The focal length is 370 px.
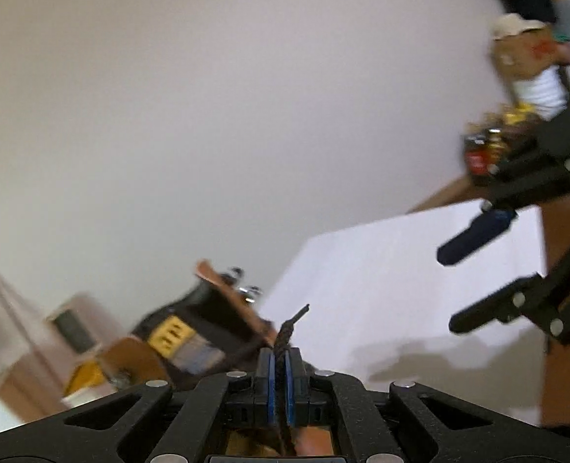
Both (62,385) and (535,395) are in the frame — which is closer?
(535,395)

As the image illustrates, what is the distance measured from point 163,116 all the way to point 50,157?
553 millimetres

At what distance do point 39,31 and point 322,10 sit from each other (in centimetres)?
133.0

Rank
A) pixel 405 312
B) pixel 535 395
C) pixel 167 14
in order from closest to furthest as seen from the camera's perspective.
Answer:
pixel 535 395 → pixel 405 312 → pixel 167 14

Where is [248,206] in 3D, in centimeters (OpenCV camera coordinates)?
(-16.5, -11.4, 167.9)

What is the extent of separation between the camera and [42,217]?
4.755 feet

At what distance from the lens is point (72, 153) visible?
4.696 ft

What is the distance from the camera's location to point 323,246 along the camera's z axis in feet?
1.985

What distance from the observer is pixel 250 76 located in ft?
5.080

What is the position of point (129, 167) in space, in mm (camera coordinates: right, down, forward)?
(-679, -296, 1512)

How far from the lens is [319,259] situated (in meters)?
0.574

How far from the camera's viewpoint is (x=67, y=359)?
1.588m

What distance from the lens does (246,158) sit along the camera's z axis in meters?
1.629

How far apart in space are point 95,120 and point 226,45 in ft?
2.176

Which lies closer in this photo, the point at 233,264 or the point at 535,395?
the point at 535,395

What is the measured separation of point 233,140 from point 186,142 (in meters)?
0.207

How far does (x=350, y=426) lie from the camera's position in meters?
0.074

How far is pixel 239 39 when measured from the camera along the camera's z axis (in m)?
1.494

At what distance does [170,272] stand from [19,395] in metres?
1.067

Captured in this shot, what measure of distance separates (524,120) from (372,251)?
185.3 centimetres

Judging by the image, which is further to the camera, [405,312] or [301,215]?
[301,215]

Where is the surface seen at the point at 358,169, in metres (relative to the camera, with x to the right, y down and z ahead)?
(0.358, -0.305, 1.764)

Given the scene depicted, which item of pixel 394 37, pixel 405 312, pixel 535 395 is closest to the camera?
pixel 535 395
